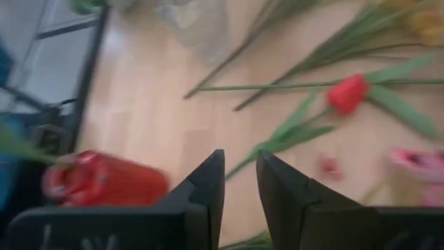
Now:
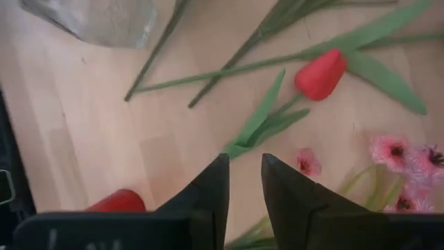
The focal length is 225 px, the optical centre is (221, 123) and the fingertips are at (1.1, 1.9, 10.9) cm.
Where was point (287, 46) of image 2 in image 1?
[322, 76]
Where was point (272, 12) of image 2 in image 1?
[316, 49]
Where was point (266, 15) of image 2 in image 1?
[311, 52]
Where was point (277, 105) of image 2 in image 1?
[306, 116]
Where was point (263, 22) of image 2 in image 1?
[307, 57]
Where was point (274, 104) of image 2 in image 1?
[304, 115]
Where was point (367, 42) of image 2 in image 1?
[386, 78]
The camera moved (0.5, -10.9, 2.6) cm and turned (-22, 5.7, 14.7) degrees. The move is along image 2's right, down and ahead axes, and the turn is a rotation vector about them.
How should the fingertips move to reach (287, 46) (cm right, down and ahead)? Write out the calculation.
Match in image 1: (322, 76)
Lens distortion: small
Without the rotation = (322, 76) rotated by (22, -5.7, -14.7) degrees = (284, -50)
Shift in y = -50 − 46 = -96 px
Pixels from centre = -50 − 123 = -173 px
Depth = (focal length × move down − pixels from centre × move ahead) / shift = (225 × (-10.9) − (-173) × 2.6) / (-96) = (-2452.5 − (-449.8)) / (-96) = -2002.7 / (-96) = 20.9 cm
Right of the camera = (x − centre x) × depth / focal length = (287 − 221) × 20.9 / 225 = 6.1 cm
Down from the camera = (y − centre y) × depth / focal length = (46 − 123) × 20.9 / 225 = -7.2 cm
Offset = (right, down, depth) − fingertips = (6.1, -7.2, 20.9) − (1.1, 1.9, 10.9) = (5.0, -9.1, 10.0) cm
Is that point where the fingertips would close? no
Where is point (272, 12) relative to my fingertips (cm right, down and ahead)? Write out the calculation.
Match in image 1: (316, 49)
Lens distortion: small
Without the rotation = (316, 49) rotated by (22, -5.7, -14.7) degrees = (273, -87)
Shift in y = -87 − 12 = -99 px
Pixels from centre = -87 − 123 = -210 px
Depth = (focal length × move down − pixels from centre × move ahead) / shift = (225 × (-10.9) − (-210) × 2.6) / (-99) = (-2452.5 − (-546)) / (-99) = -1906.5 / (-99) = 19.3 cm
Right of the camera = (x − centre x) × depth / focal length = (272 − 221) × 19.3 / 225 = 4.4 cm
Down from the camera = (y − centre y) × depth / focal length = (12 − 123) × 19.3 / 225 = -9.5 cm
Offset = (right, down, depth) − fingertips = (4.4, -9.5, 19.3) − (1.1, 1.9, 10.9) = (3.3, -11.4, 8.4) cm
Is that point where the fingertips would close? no
